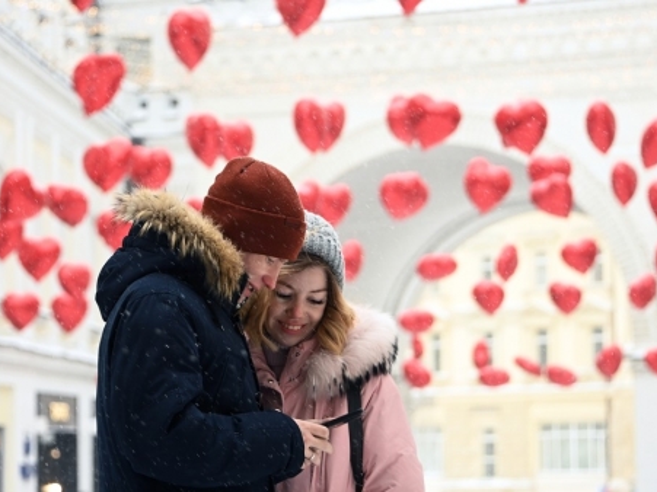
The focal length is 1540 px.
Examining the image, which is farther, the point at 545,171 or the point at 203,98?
the point at 203,98

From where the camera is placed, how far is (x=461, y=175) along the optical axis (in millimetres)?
21153

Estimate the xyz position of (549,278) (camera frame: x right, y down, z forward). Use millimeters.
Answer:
(6561, 971, 45682)

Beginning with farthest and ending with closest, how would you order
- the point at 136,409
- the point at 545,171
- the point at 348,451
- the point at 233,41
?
the point at 233,41, the point at 545,171, the point at 348,451, the point at 136,409

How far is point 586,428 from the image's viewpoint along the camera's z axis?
4376 cm

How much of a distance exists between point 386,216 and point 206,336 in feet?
61.5

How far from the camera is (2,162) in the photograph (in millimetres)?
17534

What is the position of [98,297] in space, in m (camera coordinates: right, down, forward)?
(-0.43, 0.10, 2.83)

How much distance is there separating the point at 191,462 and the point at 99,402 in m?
0.23

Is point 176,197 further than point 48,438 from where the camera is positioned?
No

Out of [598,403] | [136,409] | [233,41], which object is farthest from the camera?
[598,403]

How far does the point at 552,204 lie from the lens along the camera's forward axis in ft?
50.6

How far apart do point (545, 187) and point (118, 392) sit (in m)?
13.4

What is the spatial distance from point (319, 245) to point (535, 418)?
134ft

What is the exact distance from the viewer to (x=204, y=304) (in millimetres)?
2801

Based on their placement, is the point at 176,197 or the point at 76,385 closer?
the point at 176,197

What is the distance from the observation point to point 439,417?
4445cm

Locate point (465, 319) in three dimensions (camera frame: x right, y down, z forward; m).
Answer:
(4.06, 2.18, 45.66)

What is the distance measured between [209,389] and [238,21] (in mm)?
17155

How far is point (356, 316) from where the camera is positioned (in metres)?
3.51

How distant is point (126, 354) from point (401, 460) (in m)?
0.86

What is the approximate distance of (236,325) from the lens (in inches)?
115

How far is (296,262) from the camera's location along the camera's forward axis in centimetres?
341
